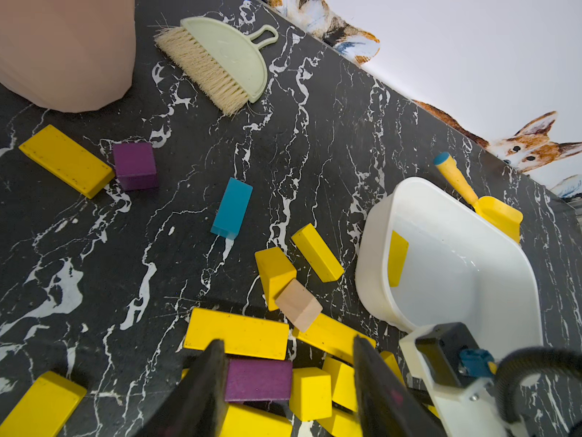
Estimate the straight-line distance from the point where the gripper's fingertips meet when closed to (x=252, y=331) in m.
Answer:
0.137

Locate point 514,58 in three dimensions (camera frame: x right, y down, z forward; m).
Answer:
(0.352, -0.235, 0.378)

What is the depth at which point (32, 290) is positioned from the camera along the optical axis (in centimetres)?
18.4

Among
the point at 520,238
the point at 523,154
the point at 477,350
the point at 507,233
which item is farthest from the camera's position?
the point at 523,154

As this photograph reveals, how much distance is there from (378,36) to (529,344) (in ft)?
1.486

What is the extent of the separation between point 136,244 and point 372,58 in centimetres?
45.3

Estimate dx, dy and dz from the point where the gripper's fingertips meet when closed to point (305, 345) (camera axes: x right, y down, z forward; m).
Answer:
(0.015, 0.072, 0.155)

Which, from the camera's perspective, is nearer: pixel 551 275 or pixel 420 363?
pixel 420 363

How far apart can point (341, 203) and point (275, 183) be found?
0.091 metres

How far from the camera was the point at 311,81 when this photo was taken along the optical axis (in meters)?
0.353

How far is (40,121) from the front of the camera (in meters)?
0.214

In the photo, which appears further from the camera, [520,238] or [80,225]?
[520,238]

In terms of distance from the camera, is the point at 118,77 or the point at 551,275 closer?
the point at 118,77

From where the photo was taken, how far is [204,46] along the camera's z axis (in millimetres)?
288

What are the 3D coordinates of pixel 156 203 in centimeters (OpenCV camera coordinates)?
(-12.8, -1.3, 23.2)

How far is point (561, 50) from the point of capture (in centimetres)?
35.6

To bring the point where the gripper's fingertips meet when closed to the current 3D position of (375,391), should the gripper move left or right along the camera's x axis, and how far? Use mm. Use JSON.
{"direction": "right", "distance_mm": 26}

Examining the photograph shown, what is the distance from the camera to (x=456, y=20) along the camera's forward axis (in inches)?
13.95

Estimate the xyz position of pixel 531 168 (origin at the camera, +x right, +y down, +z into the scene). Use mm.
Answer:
(541, -106, 546)

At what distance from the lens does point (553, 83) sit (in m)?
0.394

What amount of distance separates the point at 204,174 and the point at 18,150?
0.486 ft

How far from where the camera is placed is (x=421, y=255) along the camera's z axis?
1.114 ft

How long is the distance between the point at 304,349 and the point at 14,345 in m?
0.226

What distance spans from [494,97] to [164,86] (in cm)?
53.7

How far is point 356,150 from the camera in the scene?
35.2cm

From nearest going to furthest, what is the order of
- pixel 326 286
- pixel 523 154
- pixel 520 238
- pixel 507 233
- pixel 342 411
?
pixel 342 411 → pixel 326 286 → pixel 507 233 → pixel 520 238 → pixel 523 154

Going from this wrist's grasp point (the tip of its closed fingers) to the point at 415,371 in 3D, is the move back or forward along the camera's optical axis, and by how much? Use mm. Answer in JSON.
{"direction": "forward", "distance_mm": 79}
